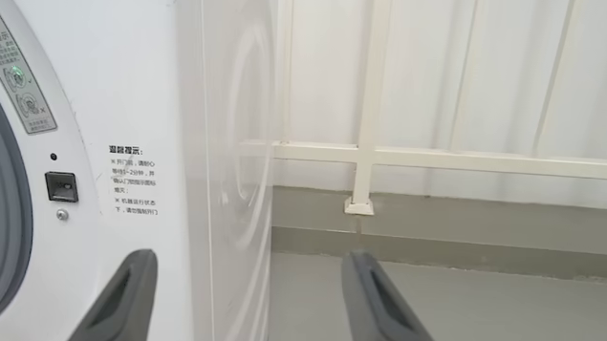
[request] Depth reading at point [345, 99], in inches?
[reply] 47.0 inches.
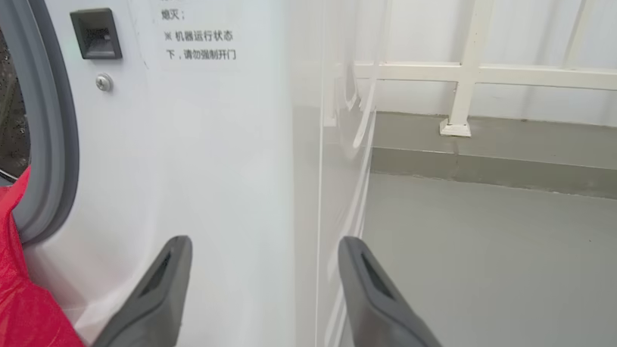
[request] Depth reading at point [191, 117], in inches?
[reply] 6.0 inches.
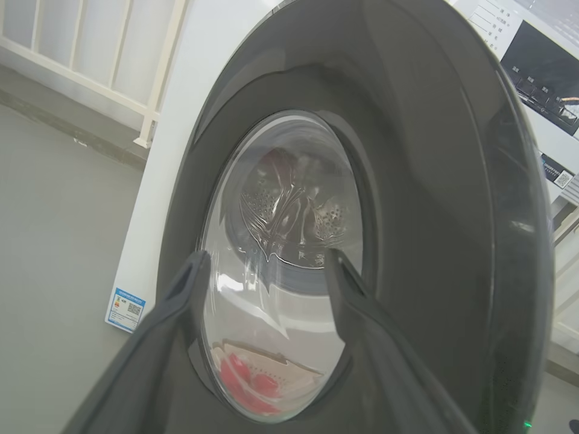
[request] Depth reading at point [37, 351], in inches?
[reply] 21.5 inches.
